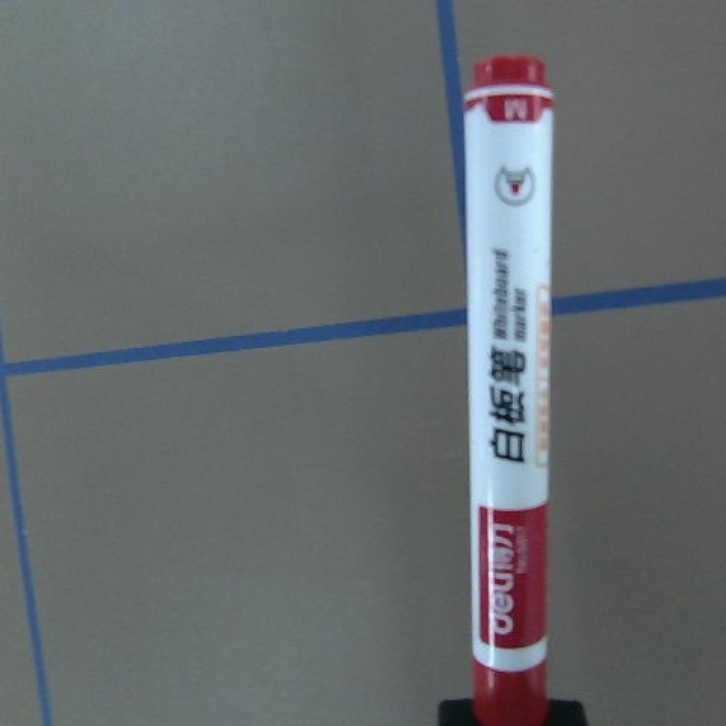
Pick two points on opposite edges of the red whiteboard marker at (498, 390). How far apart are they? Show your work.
Actual size ≈ 1.5 cm
Edges: (469, 390), (548, 390)
Size in pixels = 548 - 469 = 79 px
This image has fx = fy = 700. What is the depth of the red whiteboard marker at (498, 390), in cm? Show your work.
Distance = focal length · actual size / size in pixels = 700 · 1.5 / 79 = 13.3 cm
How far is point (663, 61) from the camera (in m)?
0.366
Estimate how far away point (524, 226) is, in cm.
13.1
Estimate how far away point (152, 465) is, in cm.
50.8
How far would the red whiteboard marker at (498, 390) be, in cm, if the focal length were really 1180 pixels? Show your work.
Distance = focal length · actual size / size in pixels = 1180 · 1.5 / 79 = 22.4 cm
